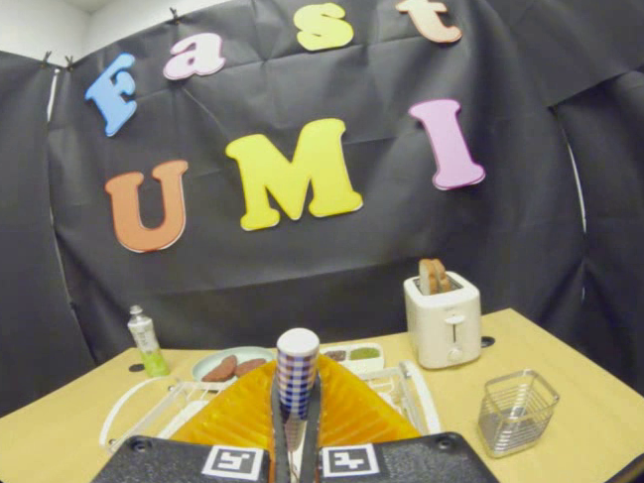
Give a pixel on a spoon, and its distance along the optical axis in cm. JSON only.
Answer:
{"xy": [297, 378], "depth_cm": 9.8}

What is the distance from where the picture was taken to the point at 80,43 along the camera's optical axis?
105.2 centimetres

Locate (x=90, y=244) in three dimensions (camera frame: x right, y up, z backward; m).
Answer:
(-0.787, -0.019, -0.887)

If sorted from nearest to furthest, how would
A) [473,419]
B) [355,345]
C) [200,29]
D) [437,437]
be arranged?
[437,437]
[473,419]
[355,345]
[200,29]

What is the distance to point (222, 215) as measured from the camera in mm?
884

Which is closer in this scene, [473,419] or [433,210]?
[473,419]

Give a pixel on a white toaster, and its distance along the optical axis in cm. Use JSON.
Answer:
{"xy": [443, 319], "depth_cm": 53.1}

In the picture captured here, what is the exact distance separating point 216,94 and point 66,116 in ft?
2.184

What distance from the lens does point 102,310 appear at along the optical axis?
36.36 inches

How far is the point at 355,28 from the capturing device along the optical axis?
0.820 metres

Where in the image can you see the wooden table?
[585,443]

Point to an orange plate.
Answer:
[347, 413]

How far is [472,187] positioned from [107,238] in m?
1.168

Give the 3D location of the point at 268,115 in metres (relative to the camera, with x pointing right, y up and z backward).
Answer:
(-0.151, 0.420, -0.855)

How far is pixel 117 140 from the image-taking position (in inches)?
34.24

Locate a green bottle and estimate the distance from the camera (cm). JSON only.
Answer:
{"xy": [146, 343], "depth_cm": 62.6}

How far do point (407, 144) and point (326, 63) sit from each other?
377mm

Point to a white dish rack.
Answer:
(416, 393)

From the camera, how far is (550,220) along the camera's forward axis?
2.684 ft

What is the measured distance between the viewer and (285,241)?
0.884 m

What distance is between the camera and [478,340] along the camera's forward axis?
52.2cm

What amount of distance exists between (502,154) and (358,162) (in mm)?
462

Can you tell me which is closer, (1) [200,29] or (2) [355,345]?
(2) [355,345]
